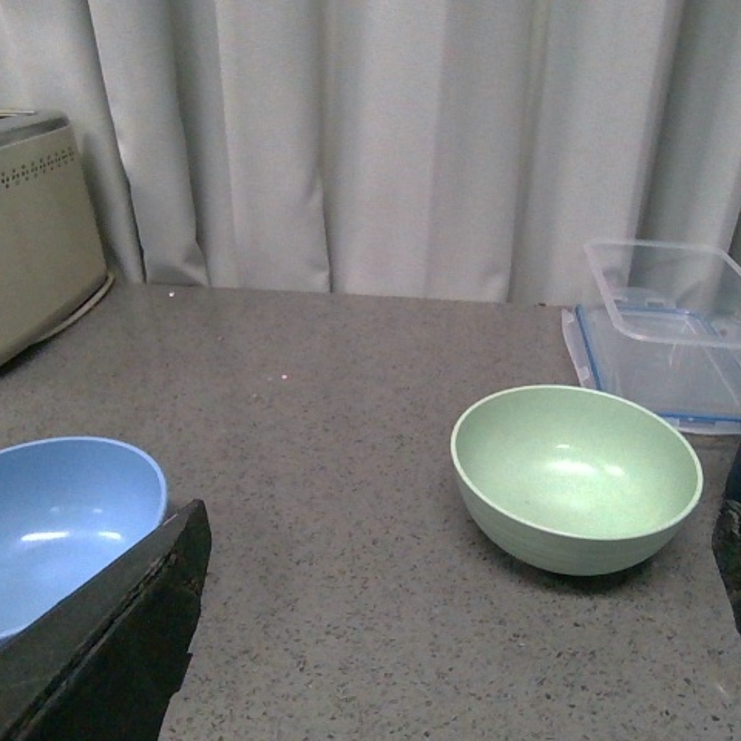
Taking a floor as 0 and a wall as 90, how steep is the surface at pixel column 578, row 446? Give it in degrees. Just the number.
56
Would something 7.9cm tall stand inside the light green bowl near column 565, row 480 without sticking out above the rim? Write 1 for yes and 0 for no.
0
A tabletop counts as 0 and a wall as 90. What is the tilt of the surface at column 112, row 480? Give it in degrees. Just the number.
73
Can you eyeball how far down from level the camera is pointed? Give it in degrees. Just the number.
29
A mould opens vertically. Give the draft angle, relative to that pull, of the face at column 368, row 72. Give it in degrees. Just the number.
0
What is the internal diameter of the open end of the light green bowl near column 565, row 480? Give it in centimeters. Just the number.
13.2
